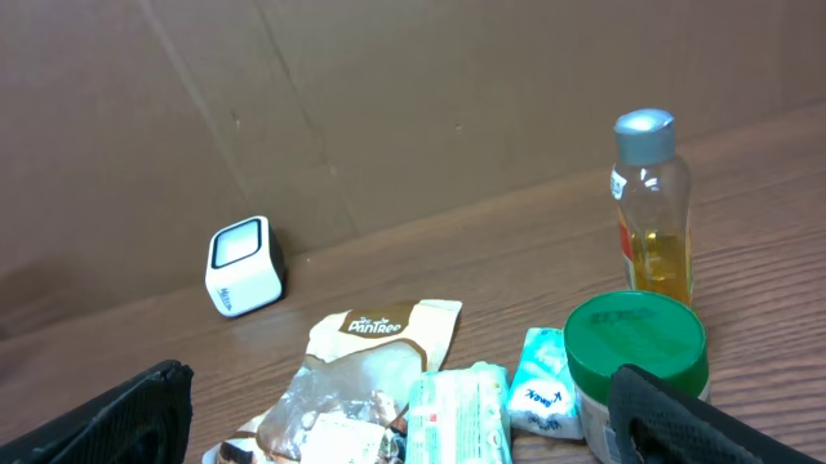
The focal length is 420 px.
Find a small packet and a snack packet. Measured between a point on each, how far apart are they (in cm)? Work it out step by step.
Small packet: pixel (543, 395), depth ~ 26.3 cm
Snack packet: pixel (333, 423), depth ~ 28.9 cm
Offset across the image ~ 14.1 cm
Depth offset = 28.9 - 26.3 = 2.6 cm
Total distance = sqrt(offset across the image**2 + depth offset**2) = sqrt(14.1**2 + 2.6**2) = 14.3 cm
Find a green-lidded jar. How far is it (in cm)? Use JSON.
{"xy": [633, 328], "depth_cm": 21.4}
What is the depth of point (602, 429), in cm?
21.8
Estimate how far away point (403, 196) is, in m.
0.629
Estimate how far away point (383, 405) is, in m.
0.301
